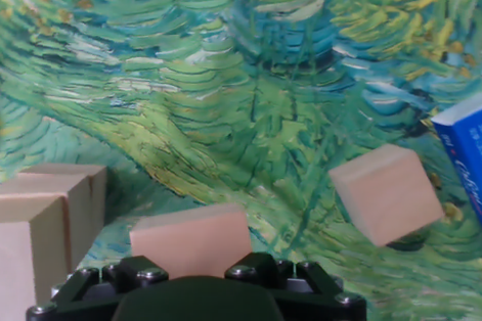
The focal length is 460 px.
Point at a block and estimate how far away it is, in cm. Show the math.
Position in the image: (384, 188)
Opposite edges: (367, 153), (406, 235)
Apparent span = √((406 − 367)² + (235 − 153)²) = 91 px
Real span ≈ 7.5 cm
Depth = focal length × real span / apparent span = 460 × 7.5 / 91 = 37.9 cm
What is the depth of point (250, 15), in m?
0.418
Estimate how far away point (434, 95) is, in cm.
42.3
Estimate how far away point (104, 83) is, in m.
0.423
